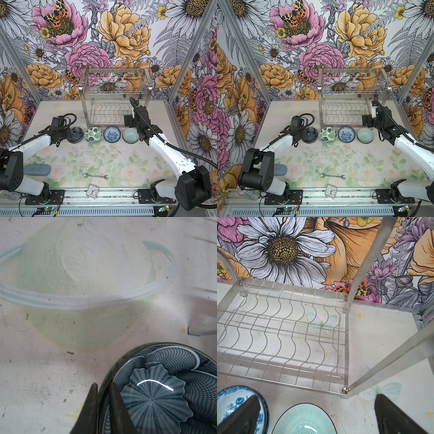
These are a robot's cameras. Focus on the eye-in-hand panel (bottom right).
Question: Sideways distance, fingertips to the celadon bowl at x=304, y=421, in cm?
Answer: Left 2 cm.

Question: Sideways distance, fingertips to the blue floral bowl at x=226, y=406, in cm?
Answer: Left 18 cm.

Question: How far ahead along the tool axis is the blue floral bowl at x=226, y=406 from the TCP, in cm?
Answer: 9 cm.

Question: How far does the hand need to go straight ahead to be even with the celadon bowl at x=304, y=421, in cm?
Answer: 7 cm.

